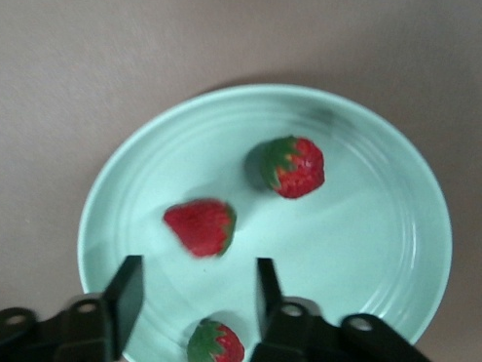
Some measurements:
In this photo, which way must the small red strawberry located at (291, 168) travel vertically to reach the round pale mint-green shallow plate located at (360, 245): up or down?
Options: down | up
Answer: down
Do you think the small red strawberry located at (291, 168) is narrow enough for the gripper fingers if they open to 20 millimeters?
Options: No | Yes
Answer: No
For horizontal centring in the photo, must the round pale mint-green shallow plate located at (360, 245) travel left or right?
Options: left | right
Answer: left
